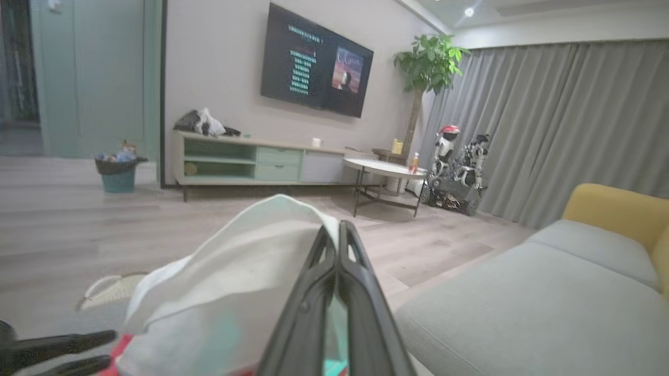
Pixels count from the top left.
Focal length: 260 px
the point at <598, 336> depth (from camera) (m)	0.57
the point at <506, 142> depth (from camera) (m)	3.17
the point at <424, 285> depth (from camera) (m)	1.37
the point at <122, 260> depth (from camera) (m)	1.14
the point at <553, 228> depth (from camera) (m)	1.68
